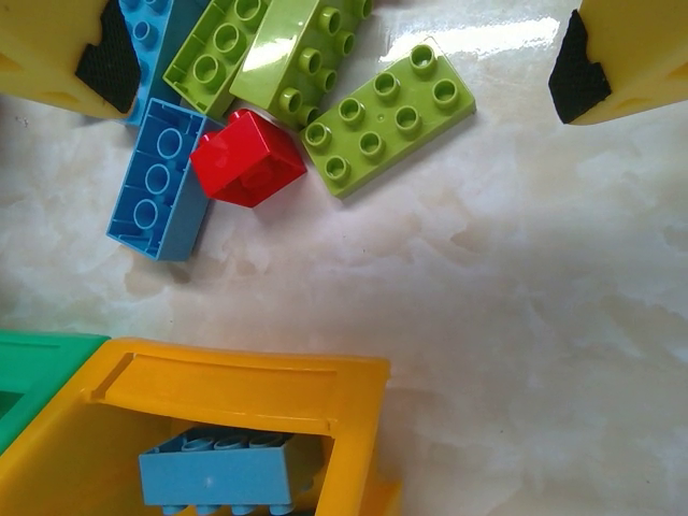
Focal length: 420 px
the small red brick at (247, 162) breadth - 41 millimeters.
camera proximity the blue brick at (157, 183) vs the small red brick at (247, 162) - The small red brick.
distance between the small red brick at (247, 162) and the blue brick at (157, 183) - 54 millimeters.
